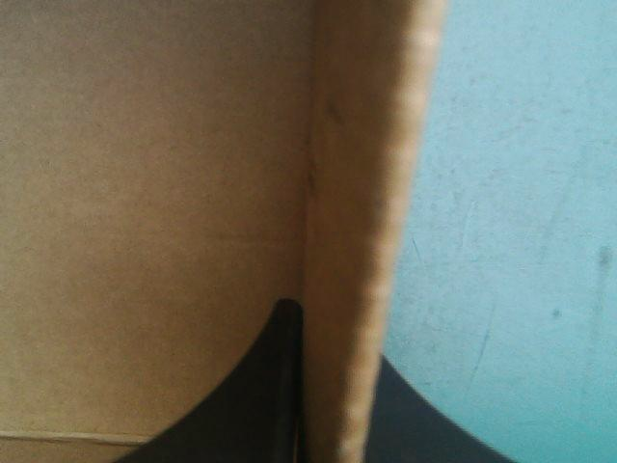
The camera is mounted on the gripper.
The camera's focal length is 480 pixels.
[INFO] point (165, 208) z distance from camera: 6.2 inches.
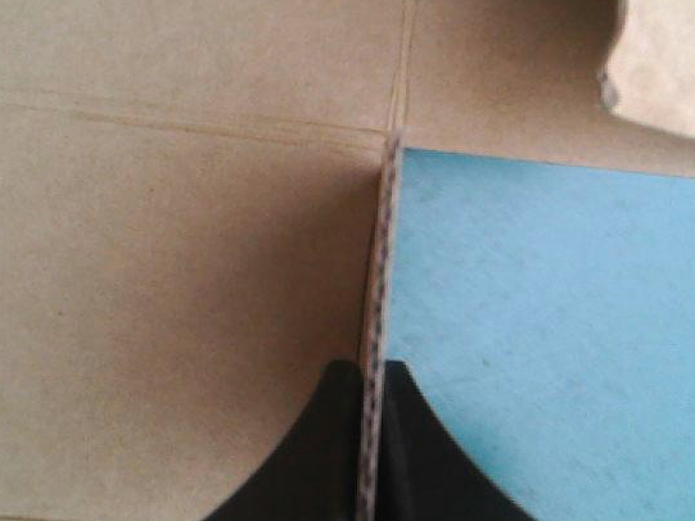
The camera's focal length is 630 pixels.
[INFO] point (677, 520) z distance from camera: 9.8 inches.
